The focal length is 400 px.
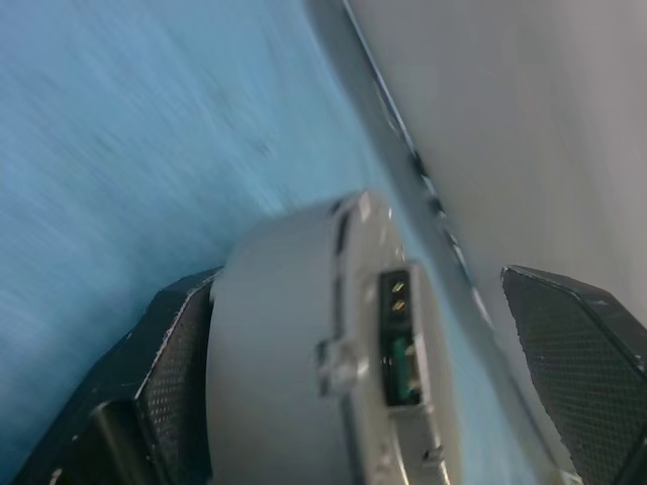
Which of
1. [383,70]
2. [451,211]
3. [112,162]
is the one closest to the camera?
[112,162]

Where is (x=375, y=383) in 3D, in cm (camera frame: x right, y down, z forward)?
(0.9, 2.5, 7.3)

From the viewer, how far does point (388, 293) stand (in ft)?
0.285

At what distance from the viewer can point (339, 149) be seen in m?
0.278

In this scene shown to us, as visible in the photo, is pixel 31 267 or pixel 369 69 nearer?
pixel 31 267

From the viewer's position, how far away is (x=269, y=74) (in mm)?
213

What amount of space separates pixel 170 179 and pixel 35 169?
0.119 feet

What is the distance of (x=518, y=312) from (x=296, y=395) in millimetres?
59

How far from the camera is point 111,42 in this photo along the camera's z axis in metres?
0.111

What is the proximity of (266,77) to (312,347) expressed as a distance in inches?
6.93

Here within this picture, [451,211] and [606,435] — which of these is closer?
[606,435]

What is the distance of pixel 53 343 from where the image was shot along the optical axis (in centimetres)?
7.0

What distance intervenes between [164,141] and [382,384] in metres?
0.091

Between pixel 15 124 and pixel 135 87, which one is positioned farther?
pixel 135 87

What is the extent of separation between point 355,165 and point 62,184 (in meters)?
0.239

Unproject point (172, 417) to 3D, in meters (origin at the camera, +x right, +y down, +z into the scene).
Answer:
(-0.025, 0.028, 0.065)

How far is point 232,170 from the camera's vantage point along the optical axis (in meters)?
0.143

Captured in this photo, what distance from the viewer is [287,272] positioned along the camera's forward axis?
8.0 centimetres

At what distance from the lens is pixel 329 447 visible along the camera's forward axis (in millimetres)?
65

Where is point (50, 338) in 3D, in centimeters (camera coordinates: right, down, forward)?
(-4.9, 1.6, 7.0)

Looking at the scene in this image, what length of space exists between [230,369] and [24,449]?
0.035m

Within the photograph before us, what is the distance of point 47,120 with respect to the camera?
85 mm

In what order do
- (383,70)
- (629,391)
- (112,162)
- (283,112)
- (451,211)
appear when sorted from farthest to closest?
1. (451,211)
2. (383,70)
3. (283,112)
4. (112,162)
5. (629,391)
